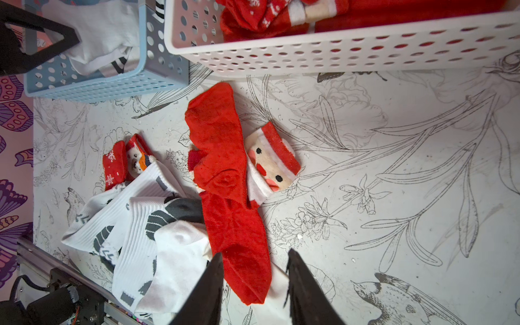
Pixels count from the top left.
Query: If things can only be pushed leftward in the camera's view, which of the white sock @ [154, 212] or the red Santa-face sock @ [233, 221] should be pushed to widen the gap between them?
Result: the white sock
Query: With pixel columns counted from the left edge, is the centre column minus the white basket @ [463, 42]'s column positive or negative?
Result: negative
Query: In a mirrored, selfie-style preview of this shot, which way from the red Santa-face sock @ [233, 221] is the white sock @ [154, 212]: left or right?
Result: right
